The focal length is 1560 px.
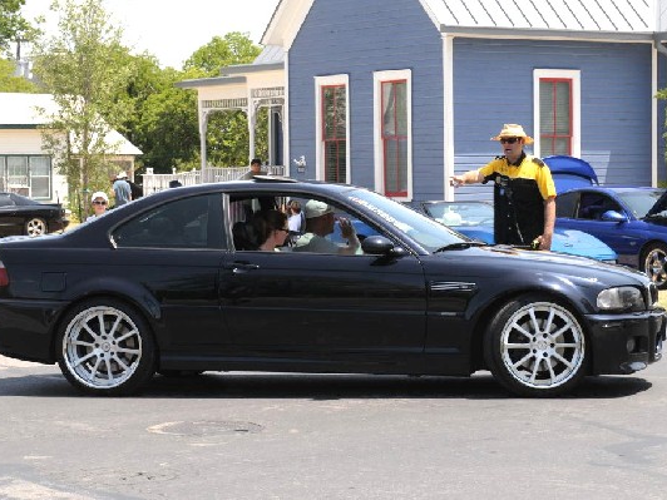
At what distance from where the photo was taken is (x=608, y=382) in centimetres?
1096

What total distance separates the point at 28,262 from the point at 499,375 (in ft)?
11.0

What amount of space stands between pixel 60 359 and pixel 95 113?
3792 centimetres

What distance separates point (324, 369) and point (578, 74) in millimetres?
19499

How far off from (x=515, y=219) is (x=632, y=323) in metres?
2.75

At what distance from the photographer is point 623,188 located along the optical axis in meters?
22.9

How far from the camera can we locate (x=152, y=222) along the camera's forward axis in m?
10.8

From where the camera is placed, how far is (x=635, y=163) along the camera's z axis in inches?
1162

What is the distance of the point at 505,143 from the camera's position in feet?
41.2

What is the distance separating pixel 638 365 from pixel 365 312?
1.81m

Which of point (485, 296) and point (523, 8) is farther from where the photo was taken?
point (523, 8)

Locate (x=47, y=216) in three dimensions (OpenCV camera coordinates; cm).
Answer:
(-775, -92, 4214)

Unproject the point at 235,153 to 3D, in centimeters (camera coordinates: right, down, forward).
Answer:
(-504, -494, 7972)

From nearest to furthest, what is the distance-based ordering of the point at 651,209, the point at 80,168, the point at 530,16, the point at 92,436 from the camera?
the point at 92,436 < the point at 651,209 < the point at 530,16 < the point at 80,168

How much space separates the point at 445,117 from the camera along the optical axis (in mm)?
27582

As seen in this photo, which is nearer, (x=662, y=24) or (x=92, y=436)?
(x=92, y=436)

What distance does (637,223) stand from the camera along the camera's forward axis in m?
21.4

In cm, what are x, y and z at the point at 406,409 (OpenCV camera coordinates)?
(46, 100, 977)

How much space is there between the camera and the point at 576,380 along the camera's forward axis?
33.1ft

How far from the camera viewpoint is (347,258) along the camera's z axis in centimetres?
1036

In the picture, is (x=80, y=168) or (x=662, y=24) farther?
(x=80, y=168)

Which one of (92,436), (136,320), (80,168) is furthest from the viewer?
(80,168)

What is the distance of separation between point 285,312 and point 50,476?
2.97 metres
